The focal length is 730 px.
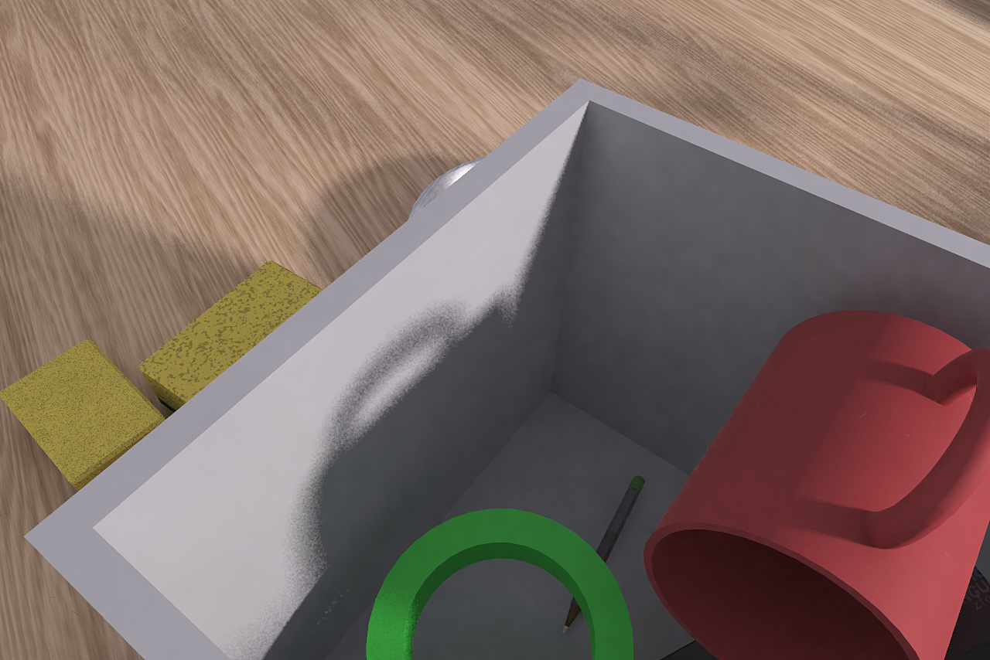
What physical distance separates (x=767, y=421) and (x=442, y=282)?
125 mm

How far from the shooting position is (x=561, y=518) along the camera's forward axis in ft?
1.371

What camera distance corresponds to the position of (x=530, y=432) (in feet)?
1.489

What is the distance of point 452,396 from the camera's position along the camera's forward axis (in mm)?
339

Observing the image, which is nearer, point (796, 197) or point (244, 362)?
point (244, 362)

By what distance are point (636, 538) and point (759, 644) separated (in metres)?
0.157

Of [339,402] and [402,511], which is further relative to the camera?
[402,511]

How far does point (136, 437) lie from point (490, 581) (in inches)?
8.49

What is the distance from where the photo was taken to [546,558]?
0.308 m

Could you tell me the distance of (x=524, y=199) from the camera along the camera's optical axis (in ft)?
0.983

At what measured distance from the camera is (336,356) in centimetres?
23.9

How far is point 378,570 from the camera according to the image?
1.217ft

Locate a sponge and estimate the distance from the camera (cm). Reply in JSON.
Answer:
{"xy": [82, 411], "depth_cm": 42.2}

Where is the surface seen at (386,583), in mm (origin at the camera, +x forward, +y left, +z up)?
(301, 45, -105)

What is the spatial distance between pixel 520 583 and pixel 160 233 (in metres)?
0.386

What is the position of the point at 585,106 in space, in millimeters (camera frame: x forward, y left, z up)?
(304, -38, 94)

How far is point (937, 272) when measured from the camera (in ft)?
0.849

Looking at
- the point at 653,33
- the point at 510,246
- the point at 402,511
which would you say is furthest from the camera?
the point at 653,33
